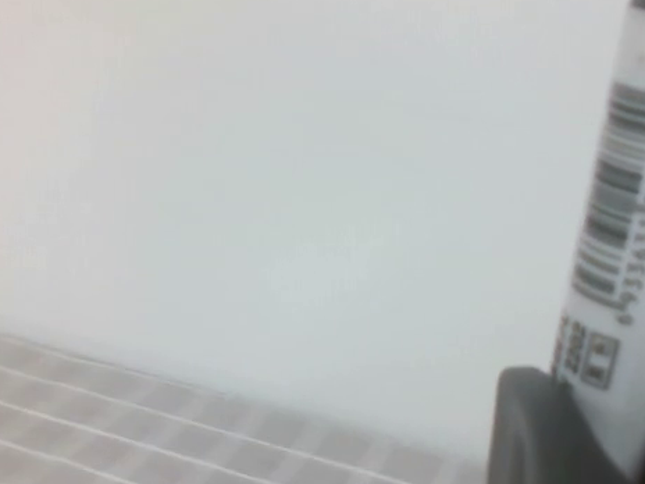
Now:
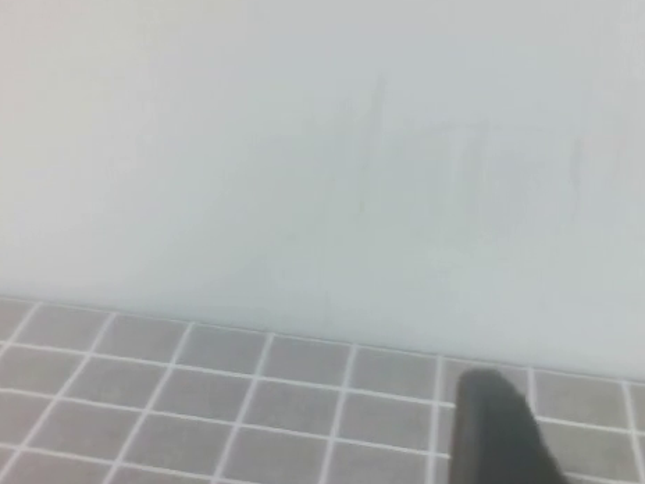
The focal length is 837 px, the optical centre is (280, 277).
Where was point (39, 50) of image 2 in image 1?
[354, 216]
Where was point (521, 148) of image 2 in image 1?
out of view
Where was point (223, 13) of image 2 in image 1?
[514, 200]
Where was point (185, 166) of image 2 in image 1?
[461, 317]
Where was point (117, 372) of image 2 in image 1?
out of view
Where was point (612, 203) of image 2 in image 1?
out of view
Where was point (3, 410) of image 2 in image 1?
out of view
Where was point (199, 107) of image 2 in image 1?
[481, 272]
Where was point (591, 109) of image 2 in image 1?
out of view
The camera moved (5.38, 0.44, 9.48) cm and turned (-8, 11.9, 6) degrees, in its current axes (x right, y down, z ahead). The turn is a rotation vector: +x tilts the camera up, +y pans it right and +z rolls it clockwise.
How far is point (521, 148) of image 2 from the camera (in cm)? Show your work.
In image 1: out of view, so can't triangulate
Depth by eye ~ 42.5 cm
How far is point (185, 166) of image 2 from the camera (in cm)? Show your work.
In image 1: (461, 317)
Lens distortion: small
Corrected for the turn = (461, 317) rotated by (8, -11.9, -6) degrees = (282, 190)
Parallax in x = 282 - 185 = 97 px
Pixels from centre = 282 - 280 = 2 px
Depth = (focal length * move right - pixels from centre * move ahead) / parallax = (837 * 5.38 - 2 * 9.48) / 97 = (4503.06 - 18.96) / 97 = 4484.1 / 97 = 46.2 cm
